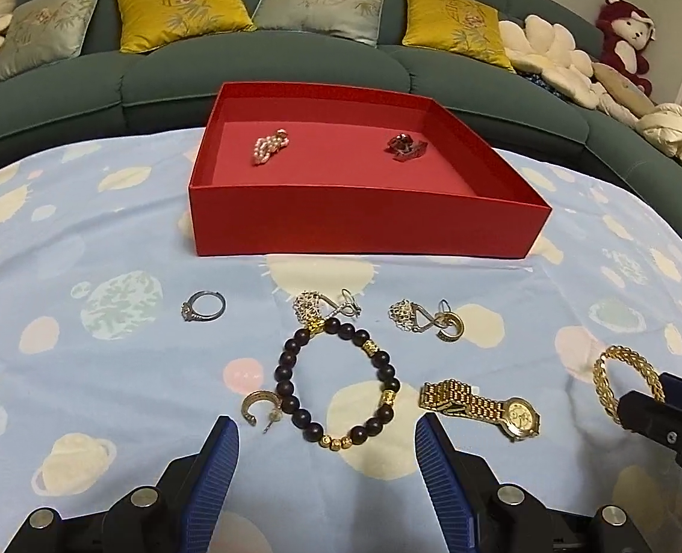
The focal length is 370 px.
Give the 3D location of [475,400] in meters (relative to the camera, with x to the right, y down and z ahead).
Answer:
(0.067, 0.059, 0.169)

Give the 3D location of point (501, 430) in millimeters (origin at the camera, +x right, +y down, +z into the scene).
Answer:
(80, 73, 160)

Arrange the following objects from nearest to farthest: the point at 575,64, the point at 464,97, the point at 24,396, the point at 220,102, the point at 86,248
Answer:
the point at 24,396 → the point at 86,248 → the point at 220,102 → the point at 464,97 → the point at 575,64

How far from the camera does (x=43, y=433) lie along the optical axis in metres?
0.120

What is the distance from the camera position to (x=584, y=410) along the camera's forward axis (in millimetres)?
173

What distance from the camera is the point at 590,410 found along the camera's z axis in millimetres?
174

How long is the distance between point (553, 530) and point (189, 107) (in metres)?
0.912

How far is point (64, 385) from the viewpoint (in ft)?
0.460

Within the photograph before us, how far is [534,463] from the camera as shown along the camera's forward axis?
0.484 ft

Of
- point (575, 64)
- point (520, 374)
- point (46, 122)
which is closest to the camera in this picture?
point (520, 374)

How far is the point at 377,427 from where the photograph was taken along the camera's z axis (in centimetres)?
15.1

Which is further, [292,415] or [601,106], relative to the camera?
[601,106]

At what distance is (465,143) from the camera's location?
0.342 metres

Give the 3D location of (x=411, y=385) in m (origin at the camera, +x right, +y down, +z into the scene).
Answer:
(0.034, 0.052, 0.172)

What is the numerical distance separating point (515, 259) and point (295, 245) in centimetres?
16.7

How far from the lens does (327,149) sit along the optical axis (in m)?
0.352

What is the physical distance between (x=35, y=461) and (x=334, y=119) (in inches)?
16.17

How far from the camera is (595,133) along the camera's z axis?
1000 mm

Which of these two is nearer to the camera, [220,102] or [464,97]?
[220,102]

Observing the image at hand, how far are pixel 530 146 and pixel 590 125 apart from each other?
32.8 centimetres

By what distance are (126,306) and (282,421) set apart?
0.110 m
